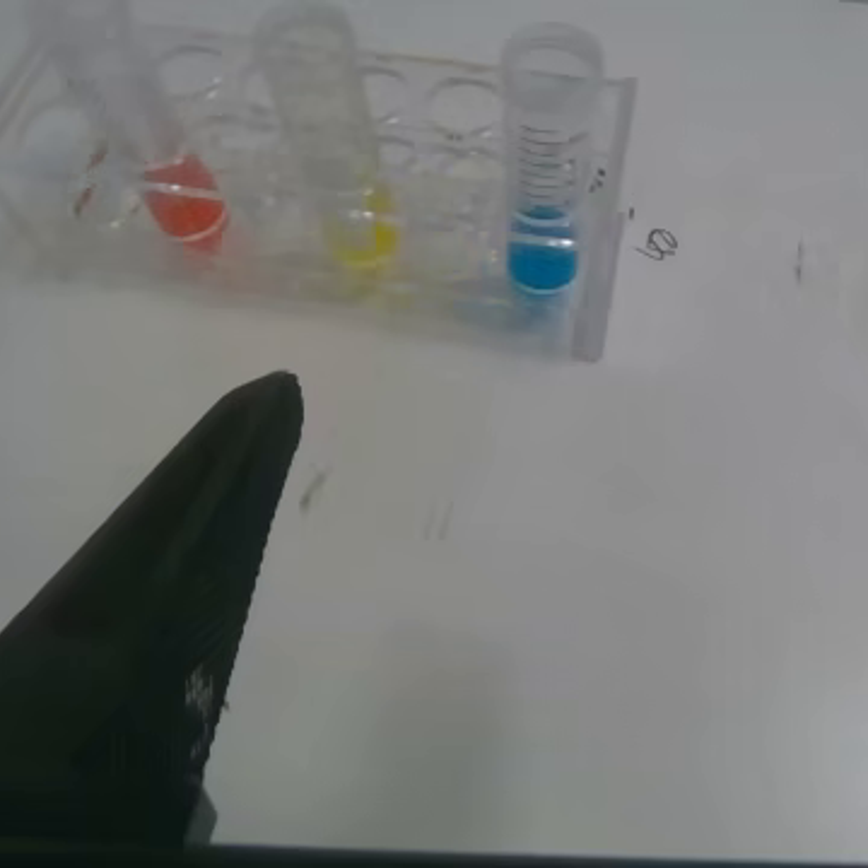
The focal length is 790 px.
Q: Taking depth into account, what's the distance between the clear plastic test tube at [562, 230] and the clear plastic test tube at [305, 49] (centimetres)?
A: 10.0
